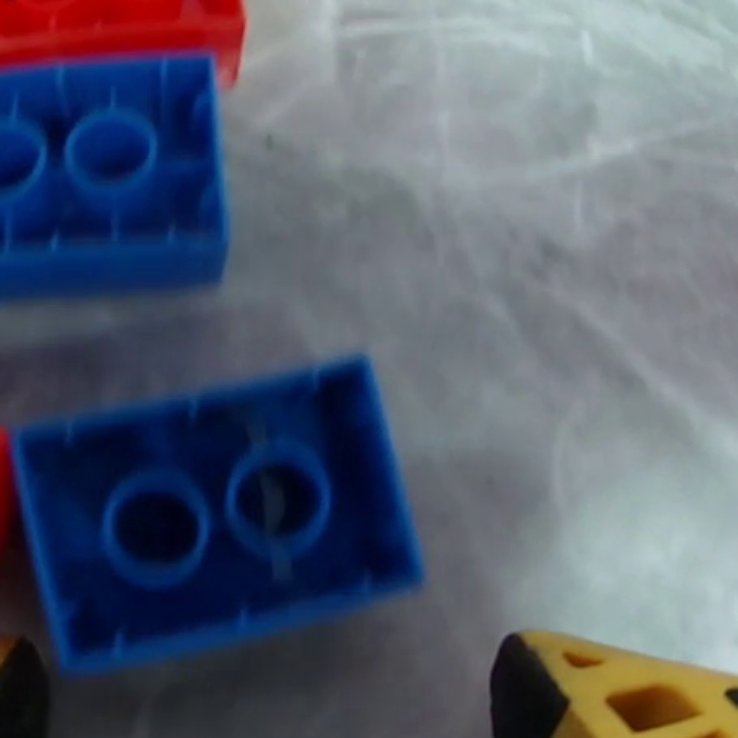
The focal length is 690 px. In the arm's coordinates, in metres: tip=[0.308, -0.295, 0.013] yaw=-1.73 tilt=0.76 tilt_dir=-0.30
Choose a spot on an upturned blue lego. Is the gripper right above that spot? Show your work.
Upturned blue lego: pixel (210, 510)
Going straight down, the gripper lands at: (279, 657)
Gap right in the image ≈ -0.012 m
Gap up in the image ≈ 0.023 m
Image right, in the arm's axes = (cos(yaw), sin(yaw)) = (cos(-1.73), sin(-1.73)) = (-0.159, -0.987)
Image up, in the arm's axes = (-sin(yaw), cos(yaw)) = (0.987, -0.159)
Move = gap right × image right + gap up × image up = -0.012 × (-0.159, -0.987) + 0.023 × (0.987, -0.159) = (0.025, 0.008) m
New position = tip + move = (0.308, -0.295) + (0.025, 0.008) = (0.333, -0.287) m
Length of the move = √(0.025² + 0.008²) = 0.026 m
Lined up (within 0.02 m)? 0.026 ≥ 0.02, so no
